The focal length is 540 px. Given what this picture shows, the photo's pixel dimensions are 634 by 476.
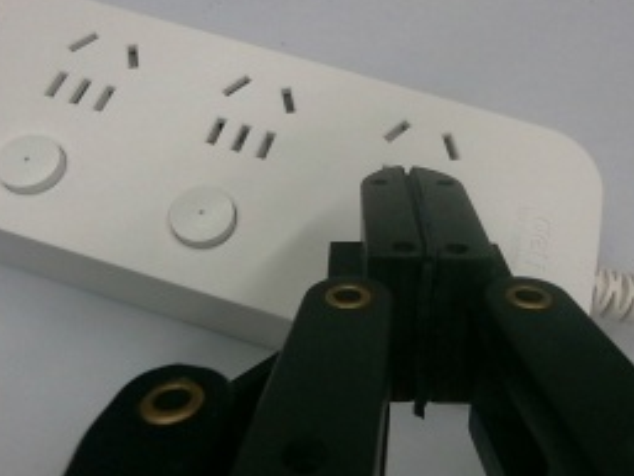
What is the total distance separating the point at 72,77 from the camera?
141mm

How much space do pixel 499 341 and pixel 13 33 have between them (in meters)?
0.14

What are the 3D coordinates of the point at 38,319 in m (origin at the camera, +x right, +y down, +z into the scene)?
(-0.073, 0.021, 0.148)

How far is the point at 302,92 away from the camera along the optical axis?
0.452 ft

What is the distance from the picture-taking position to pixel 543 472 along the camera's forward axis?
0.204ft

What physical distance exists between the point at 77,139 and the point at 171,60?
3.1cm

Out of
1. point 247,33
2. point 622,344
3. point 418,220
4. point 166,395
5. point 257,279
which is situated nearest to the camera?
point 166,395

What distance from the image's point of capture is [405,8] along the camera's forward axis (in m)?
0.19

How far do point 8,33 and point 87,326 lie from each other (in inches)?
3.11

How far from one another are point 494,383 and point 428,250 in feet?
0.07

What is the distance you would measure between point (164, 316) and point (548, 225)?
101mm

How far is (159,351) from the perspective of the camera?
0.14 metres

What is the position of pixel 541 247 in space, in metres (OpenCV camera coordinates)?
(0.051, 0.002, 0.118)

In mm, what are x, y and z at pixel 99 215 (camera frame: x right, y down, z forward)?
(-48, -5, 125)

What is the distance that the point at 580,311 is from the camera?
0.232 feet

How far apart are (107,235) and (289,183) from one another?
4.2 centimetres

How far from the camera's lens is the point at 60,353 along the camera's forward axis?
144 millimetres

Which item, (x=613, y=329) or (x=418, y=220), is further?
(x=613, y=329)

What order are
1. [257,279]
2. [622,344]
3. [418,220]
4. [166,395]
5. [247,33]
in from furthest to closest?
[247,33], [622,344], [257,279], [418,220], [166,395]

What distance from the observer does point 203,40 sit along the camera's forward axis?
14.5 cm

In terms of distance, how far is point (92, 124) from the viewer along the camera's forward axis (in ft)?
0.44

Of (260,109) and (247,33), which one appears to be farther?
(247,33)

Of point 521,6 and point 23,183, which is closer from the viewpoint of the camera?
point 23,183
